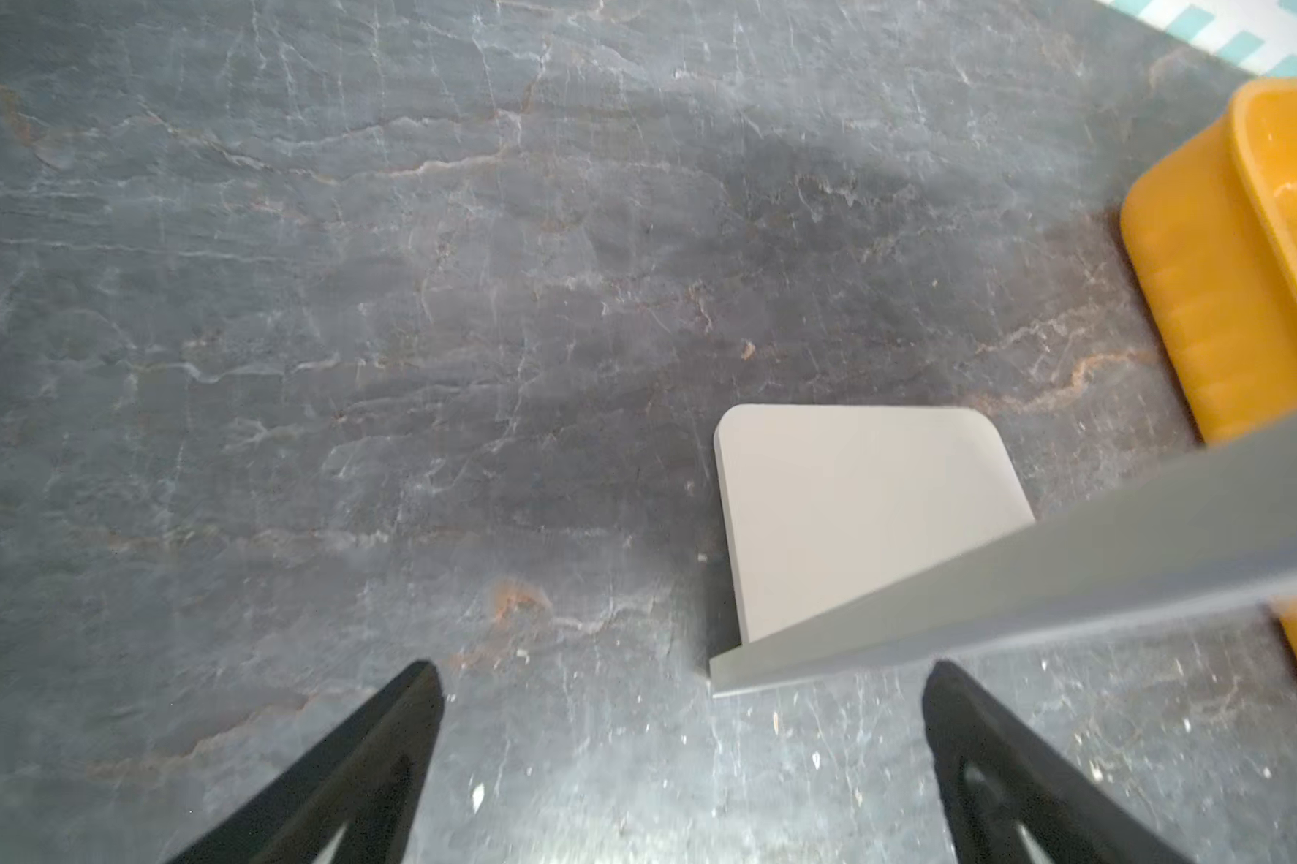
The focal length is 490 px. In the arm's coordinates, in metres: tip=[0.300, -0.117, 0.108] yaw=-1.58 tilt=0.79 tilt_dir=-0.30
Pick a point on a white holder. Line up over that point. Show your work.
White holder: at (866, 509)
Where the gripper would land: (605, 627)
Offset right in the picture ~ 0.115 m
Offset up in the picture ~ 0.044 m
Picture right, in the arm's axes = (cos(yaw), sin(yaw)) = (cos(-1.58), sin(-1.58)) = (-0.009, -1.000)
Picture up, in the arm's axes = (-sin(yaw), cos(yaw)) = (1.000, -0.009)
Move = offset right * picture right + offset up * picture up = 0.115 * (-0.009, -1.000) + 0.044 * (1.000, -0.009) = (0.043, -0.115) m
New position = tip + move = (0.300, -0.117) + (0.043, -0.115) = (0.343, -0.232) m
Distance to move = sqrt(0.043**2 + (-0.115)**2) = 0.123 m
Already lined up (within 0.02 m)? 0.123 >= 0.02, so no
